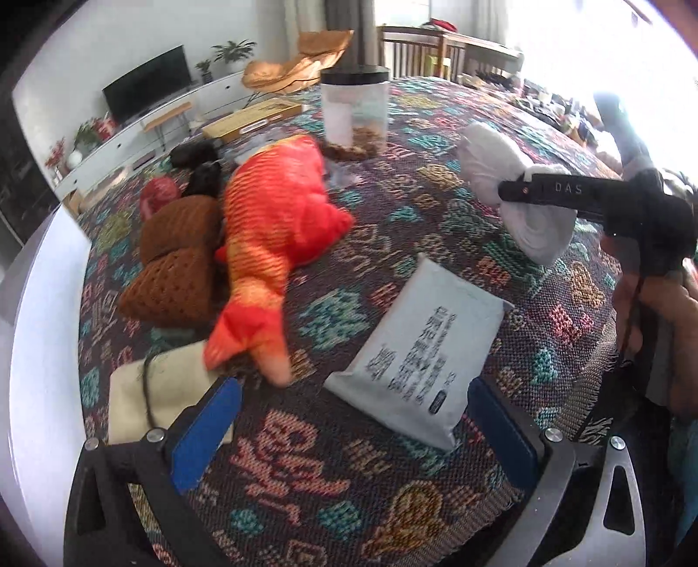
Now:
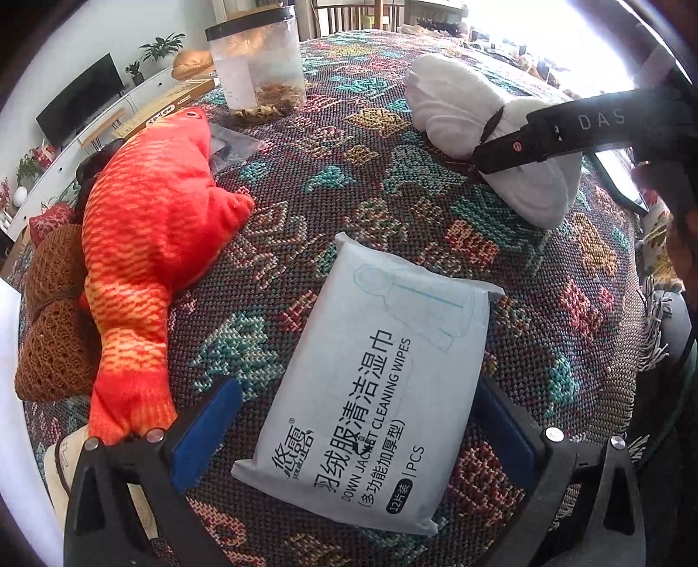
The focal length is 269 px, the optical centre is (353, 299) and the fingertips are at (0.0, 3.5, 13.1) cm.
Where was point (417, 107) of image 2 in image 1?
[465, 164]
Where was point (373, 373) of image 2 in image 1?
[434, 327]
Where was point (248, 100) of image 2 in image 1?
[345, 139]
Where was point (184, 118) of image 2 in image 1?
[304, 144]
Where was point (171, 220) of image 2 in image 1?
[305, 218]
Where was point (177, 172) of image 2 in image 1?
[308, 186]
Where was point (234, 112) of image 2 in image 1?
[330, 145]
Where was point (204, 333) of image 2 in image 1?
[312, 297]
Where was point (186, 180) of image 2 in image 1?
[313, 193]
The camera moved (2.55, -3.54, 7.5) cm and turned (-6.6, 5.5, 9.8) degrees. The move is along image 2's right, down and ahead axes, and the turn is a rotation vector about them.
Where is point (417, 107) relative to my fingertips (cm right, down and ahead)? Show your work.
In image 1: (465, 164)
Lens distortion: too large to triangulate
Depth ~ 15.8 cm
Right of the camera ~ 4.8 cm
Down from the camera ~ -14.3 cm
Offset = (right, down, depth) - fingertips = (4.8, -14.3, 15.8) - (0.0, 3.5, 13.1) = (4.8, -17.8, 2.7) cm
If I closed now, would that point be between the fingertips? no
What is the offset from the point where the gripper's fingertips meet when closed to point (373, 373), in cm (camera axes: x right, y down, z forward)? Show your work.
In image 1: (434, 327)
Lens distortion: small
Corrected for the turn = (434, 327) rotated by (6.6, -5.5, -9.8) degrees = (407, 284)
Shift in y = 284 - 373 = -89 px
Pixels from centre = 284 - 299 = -15 px
Depth = (focal length * move down - pixels from centre * move ahead) / shift = (269 * (-3.54) - (-15) * 7.5) / (-89) = (-952.26 - (-112.5)) / (-89) = -839.76 / (-89) = 9.4 cm
Right of the camera = (x - centre x) * depth / focal length = (373 - 353) * 9.4 / 269 = 0.7 cm
Down from the camera = (y - centre y) * depth / focal length = (373 - 299) * 9.4 / 269 = 2.6 cm
Offset = (right, down, depth) - fingertips = (0.7, 2.6, 9.4) - (0.0, 3.5, 13.1) = (0.7, -0.9, -3.7) cm
If I closed now, would that point be between the fingertips? maybe
